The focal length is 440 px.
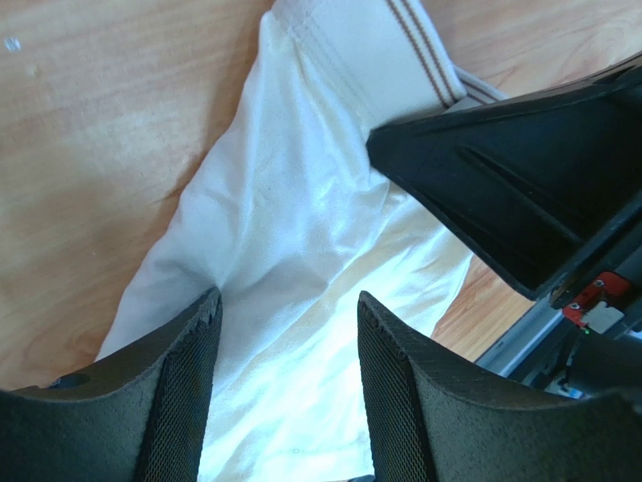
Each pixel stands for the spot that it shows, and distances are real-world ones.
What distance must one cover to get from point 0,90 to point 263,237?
8.7 cm

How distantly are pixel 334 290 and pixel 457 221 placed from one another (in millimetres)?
58

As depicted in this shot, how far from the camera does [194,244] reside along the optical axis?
0.138 meters

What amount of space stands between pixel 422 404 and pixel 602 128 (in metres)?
0.102

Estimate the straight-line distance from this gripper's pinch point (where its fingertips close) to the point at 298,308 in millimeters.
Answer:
20

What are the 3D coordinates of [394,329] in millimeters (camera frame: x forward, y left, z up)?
(108, -18, -22)

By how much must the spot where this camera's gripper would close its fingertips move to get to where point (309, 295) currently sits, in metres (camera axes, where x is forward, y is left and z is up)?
(0.020, -0.007, -0.001)

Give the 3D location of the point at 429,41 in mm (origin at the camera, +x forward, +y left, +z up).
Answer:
(162, -40, 73)

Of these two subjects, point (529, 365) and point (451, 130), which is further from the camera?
point (529, 365)

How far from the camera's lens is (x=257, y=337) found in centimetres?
16.2

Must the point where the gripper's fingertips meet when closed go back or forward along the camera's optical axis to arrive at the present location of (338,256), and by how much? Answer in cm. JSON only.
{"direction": "forward", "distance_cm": 2.7}

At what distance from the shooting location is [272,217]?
15.4cm

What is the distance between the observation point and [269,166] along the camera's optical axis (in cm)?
14.8

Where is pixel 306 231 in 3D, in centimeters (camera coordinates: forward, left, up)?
(16.4, 0.6, 0.4)

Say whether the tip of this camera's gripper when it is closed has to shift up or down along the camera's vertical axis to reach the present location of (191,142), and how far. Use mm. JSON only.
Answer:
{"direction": "up", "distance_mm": 52}

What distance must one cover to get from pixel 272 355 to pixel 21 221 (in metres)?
0.102

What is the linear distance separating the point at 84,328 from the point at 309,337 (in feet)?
0.295

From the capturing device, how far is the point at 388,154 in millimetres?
166

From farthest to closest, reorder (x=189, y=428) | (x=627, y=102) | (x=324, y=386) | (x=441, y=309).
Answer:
(x=441, y=309), (x=324, y=386), (x=627, y=102), (x=189, y=428)

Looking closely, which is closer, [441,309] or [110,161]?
[110,161]

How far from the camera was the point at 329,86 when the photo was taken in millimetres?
154

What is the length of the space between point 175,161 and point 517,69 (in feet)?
0.653

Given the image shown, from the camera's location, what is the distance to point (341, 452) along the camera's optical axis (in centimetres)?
23.3

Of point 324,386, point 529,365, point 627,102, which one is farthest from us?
point 529,365

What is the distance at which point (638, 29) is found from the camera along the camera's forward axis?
0.327 metres

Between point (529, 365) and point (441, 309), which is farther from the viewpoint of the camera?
point (529, 365)

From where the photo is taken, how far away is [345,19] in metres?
0.148
